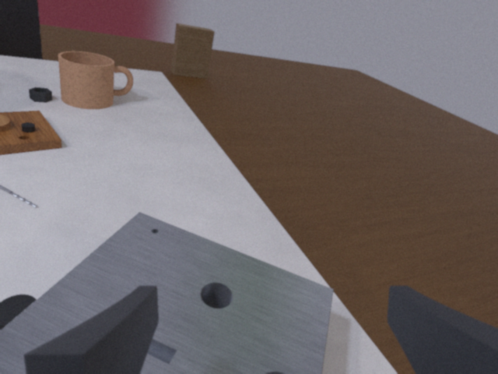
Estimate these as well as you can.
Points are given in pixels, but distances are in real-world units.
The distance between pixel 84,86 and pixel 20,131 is 13.2 centimetres.
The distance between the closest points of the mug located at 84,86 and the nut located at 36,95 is 1.2 centimetres.
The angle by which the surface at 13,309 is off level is 0 degrees.
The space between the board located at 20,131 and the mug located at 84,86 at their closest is 6.3 centimetres.
